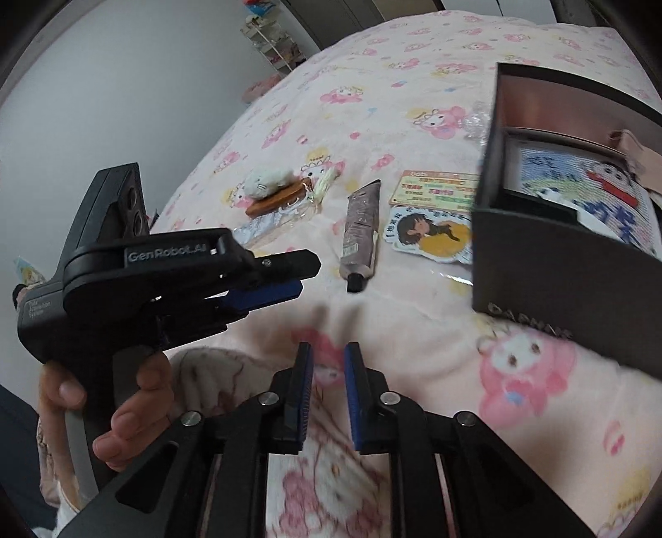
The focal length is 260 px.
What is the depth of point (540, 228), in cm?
7.7
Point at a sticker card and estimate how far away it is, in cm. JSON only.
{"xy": [432, 215], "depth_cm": 22.0}
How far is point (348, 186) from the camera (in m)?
0.30
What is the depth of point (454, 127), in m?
0.26
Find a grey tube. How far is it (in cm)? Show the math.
Location: (361, 231)
Endpoints: (344, 233), (378, 237)
Apparent span = √((378 − 344)² + (237 − 233)²) = 34 px
True span ≈ 3.4 cm
Depth = focal length × true span ÷ apparent span = 260 × 3.4 ÷ 34 = 26.0 cm
